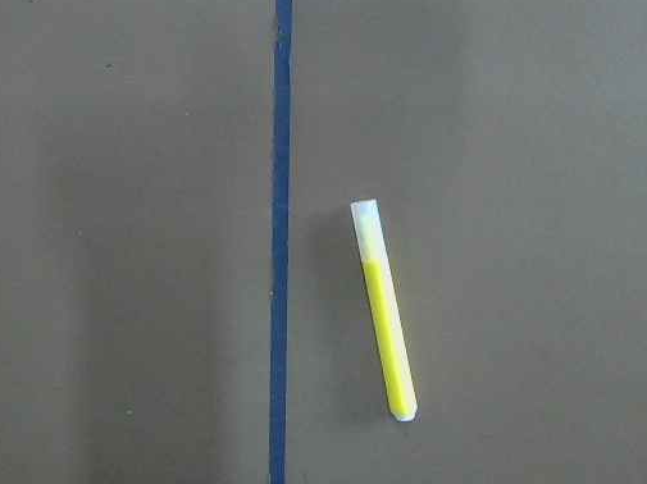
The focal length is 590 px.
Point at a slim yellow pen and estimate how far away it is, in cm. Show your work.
Pixel: (364, 211)
Edge pixels: (363, 201), (405, 420)
Apparent size = sqrt((405 - 363)**2 + (420 - 201)**2) = 223 px
Actual size ~ 13.0 cm
Depth = focal length * actual size / apparent size = 590 * 13.0 / 223 = 34.4 cm
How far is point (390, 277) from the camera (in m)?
0.352
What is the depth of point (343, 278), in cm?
36.1
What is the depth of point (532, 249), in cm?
35.4
